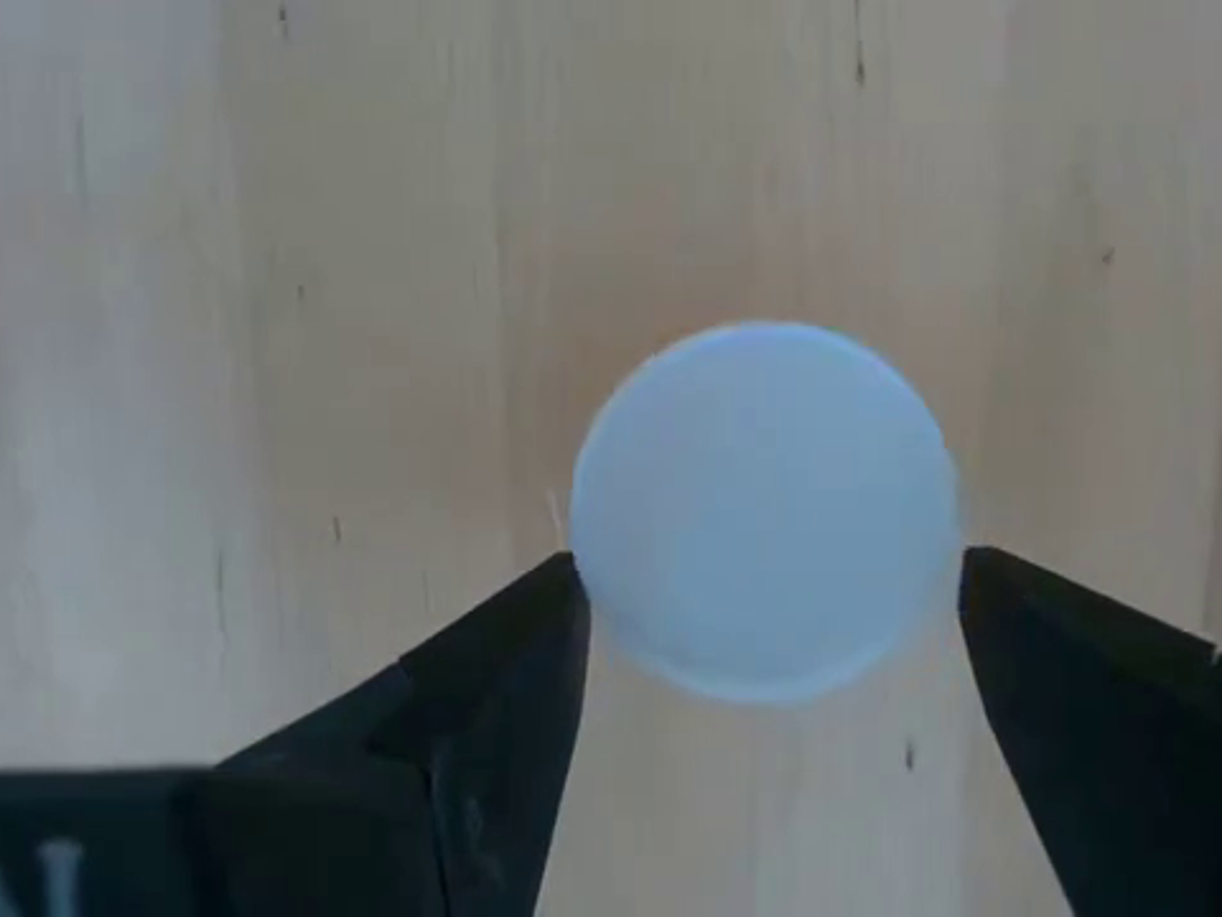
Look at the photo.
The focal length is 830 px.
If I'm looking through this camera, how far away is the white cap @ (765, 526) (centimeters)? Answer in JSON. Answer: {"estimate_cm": 9.3}
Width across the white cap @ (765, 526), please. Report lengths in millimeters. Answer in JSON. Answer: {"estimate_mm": 44}
